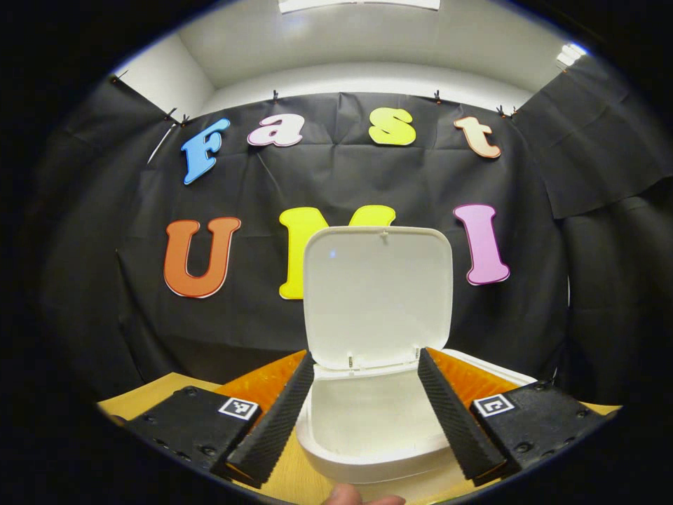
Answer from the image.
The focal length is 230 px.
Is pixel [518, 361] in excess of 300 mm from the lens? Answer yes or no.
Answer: yes
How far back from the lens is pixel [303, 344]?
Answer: Approximately 509 mm.
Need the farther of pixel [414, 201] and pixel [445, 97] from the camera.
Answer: The farther one is pixel [445, 97].
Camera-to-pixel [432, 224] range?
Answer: It's about 614 mm away.
